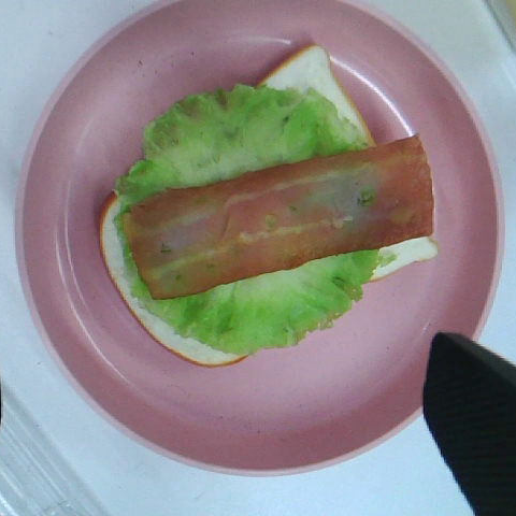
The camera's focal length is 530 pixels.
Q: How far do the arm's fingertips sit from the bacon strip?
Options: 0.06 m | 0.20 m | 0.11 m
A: 0.11 m
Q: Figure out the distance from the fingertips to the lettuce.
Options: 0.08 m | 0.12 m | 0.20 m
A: 0.12 m
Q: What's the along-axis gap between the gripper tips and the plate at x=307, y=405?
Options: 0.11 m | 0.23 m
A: 0.11 m
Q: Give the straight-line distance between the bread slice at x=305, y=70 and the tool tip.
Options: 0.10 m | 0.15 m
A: 0.15 m
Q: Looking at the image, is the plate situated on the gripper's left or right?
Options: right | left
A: right
